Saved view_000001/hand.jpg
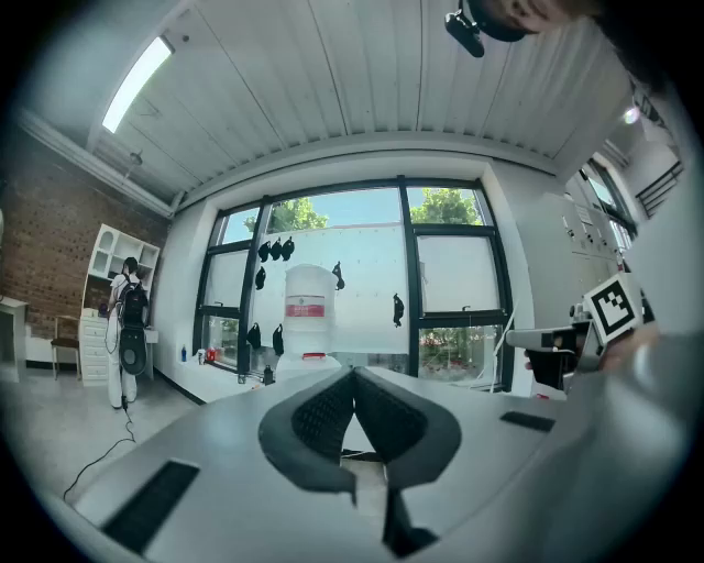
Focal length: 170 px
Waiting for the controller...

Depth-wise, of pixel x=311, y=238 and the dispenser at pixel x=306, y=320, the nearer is the dispenser at pixel x=306, y=320.
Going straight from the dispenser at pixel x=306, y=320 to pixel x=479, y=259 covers 1.57 m.
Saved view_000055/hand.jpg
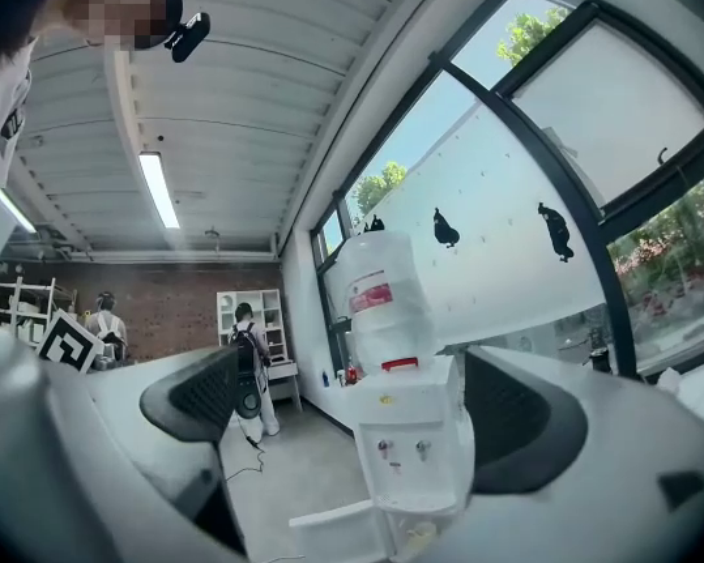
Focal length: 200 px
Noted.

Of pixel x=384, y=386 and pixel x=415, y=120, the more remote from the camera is pixel x=415, y=120.
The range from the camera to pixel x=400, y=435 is 0.47 m.
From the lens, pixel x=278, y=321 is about 3.34 m away.
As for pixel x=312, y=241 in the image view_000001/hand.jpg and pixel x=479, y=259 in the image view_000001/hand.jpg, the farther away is pixel x=312, y=241 in the image view_000001/hand.jpg.
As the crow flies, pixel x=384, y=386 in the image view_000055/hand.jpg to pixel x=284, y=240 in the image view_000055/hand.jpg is 3.37 m.
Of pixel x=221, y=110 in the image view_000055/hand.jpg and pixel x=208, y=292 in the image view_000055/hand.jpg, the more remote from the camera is pixel x=208, y=292 in the image view_000055/hand.jpg.
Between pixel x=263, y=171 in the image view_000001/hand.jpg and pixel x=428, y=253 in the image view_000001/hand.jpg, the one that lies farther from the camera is pixel x=263, y=171 in the image view_000001/hand.jpg.
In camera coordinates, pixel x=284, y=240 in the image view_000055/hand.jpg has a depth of 3.41 m.
